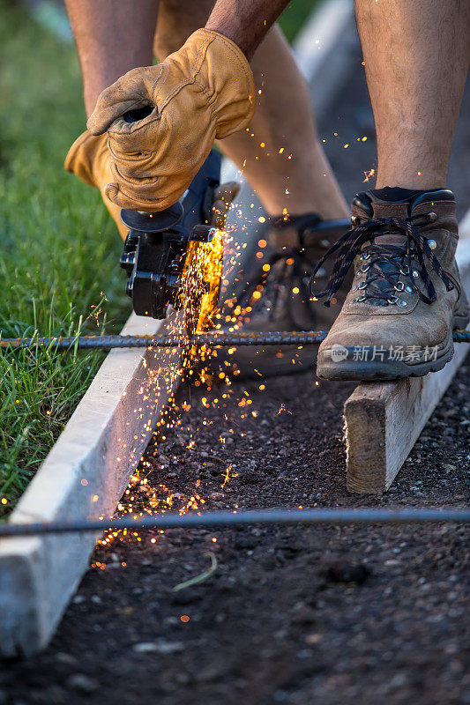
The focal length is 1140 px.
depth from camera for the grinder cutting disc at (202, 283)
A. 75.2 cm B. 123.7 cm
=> B.
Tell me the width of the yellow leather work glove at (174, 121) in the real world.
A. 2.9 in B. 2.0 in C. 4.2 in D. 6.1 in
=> C.
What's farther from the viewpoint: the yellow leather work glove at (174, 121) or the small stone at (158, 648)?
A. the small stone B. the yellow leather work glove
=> B.
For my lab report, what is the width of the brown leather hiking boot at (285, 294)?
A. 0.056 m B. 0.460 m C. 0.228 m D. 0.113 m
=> D.
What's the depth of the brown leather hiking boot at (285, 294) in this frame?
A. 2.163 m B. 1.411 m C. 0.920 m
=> B.
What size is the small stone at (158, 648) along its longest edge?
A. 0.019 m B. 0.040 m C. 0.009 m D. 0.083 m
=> B.
